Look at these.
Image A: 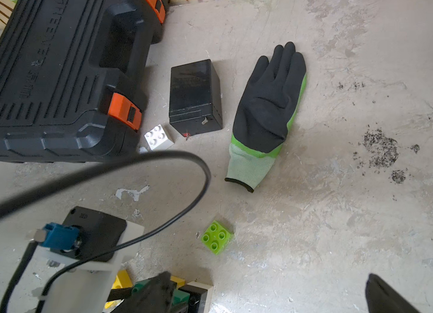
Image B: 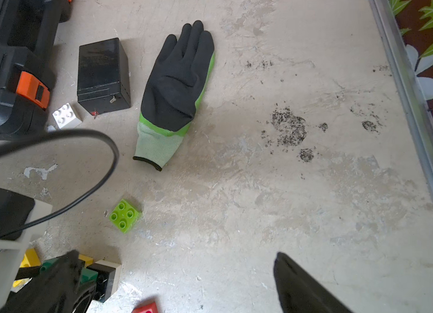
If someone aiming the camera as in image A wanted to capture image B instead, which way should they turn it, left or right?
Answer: right
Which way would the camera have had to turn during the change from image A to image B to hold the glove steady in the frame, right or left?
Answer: left
